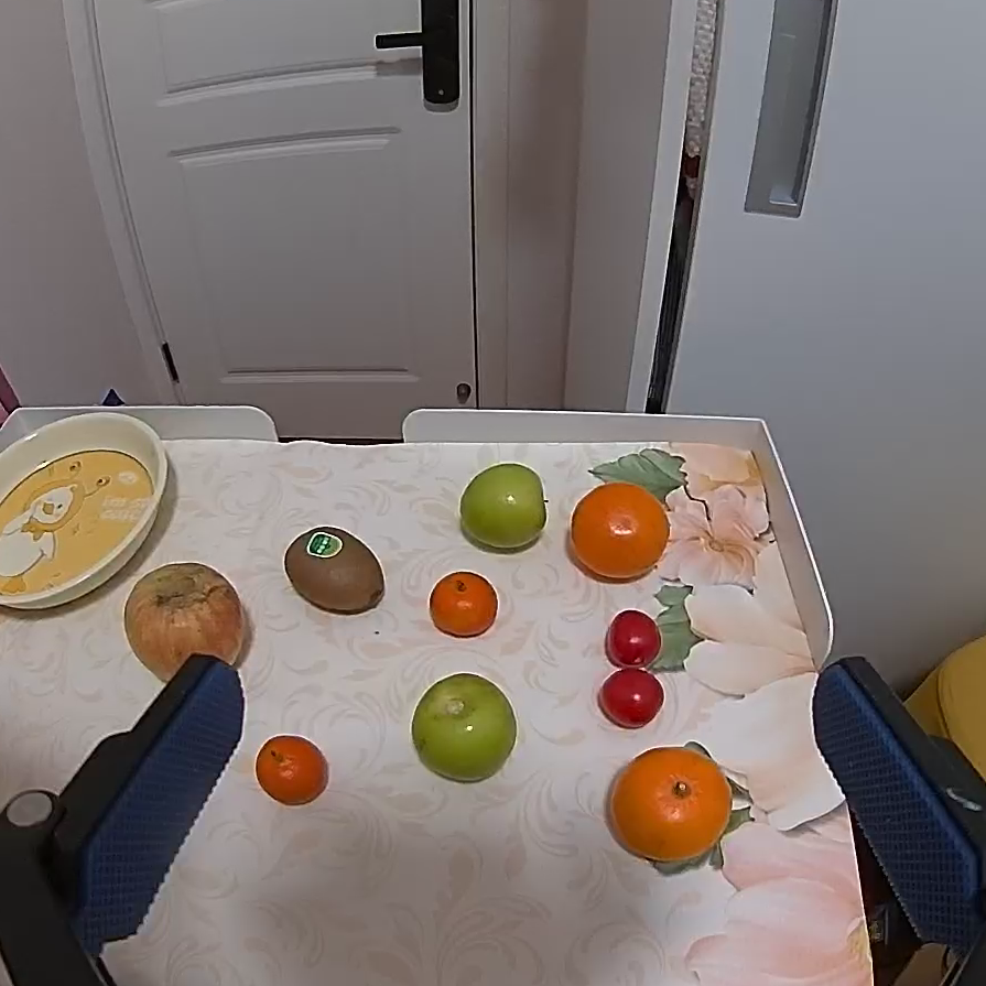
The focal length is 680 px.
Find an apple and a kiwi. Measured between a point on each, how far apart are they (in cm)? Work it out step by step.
Apple: at (464, 721), depth ≈ 30.1 cm
Kiwi: at (335, 572), depth ≈ 38.2 cm
Difference across the image ≈ 10.0 cm
Depth difference = 38.2 − 30.1 = 8.1 cm
Straight-line distance = √(difference across the image² + depth difference²) = √(10.0² + 8.1²) = 12.9 cm
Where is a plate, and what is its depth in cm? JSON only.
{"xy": [54, 517], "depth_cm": 43.8}
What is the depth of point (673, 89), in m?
0.391
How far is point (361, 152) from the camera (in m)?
1.150
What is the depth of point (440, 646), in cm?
38.5
